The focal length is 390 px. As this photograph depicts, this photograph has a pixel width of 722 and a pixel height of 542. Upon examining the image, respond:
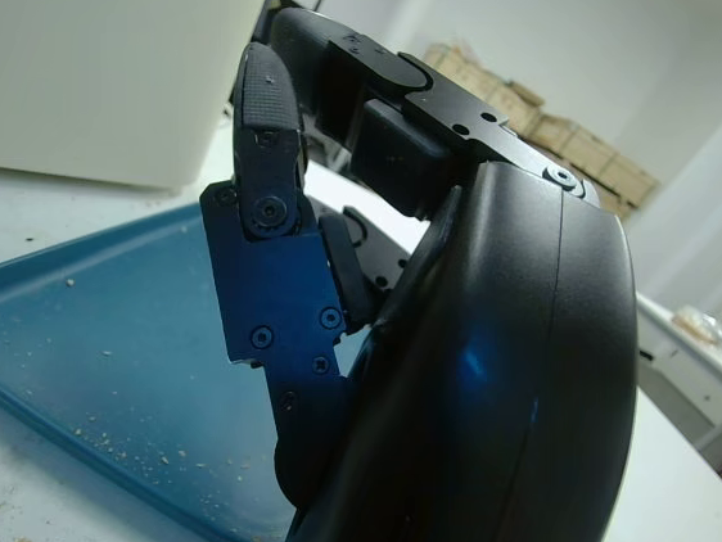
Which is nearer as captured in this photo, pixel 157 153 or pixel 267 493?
pixel 267 493

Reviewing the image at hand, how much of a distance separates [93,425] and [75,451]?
0.012 m

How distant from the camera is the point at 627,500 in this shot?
0.286 meters

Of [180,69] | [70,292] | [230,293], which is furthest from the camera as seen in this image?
[180,69]

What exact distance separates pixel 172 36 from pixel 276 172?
208mm

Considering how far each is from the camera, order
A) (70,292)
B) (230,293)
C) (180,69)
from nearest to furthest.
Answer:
(230,293) → (70,292) → (180,69)

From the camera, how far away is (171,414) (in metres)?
0.148

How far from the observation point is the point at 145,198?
272mm

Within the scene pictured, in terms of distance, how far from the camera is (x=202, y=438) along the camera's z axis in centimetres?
14.7

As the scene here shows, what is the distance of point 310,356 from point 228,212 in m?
0.032

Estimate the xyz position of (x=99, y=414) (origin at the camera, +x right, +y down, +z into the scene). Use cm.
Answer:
(-8.9, 4.9, 13.4)

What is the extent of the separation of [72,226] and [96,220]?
0.016 m

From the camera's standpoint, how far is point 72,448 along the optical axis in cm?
11.9

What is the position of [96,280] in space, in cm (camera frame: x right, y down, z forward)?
(-12.3, 0.4, 18.0)

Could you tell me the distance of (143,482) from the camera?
0.395ft

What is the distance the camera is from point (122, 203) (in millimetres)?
251

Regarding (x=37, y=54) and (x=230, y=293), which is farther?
(x=37, y=54)

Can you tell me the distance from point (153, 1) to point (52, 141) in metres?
0.095

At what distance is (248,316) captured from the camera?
0.074 m

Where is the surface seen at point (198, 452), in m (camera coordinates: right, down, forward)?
(-0.058, 0.065, 0.142)

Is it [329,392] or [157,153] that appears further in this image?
[157,153]

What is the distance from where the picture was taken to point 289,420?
7.4cm

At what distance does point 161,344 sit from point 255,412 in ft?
0.167
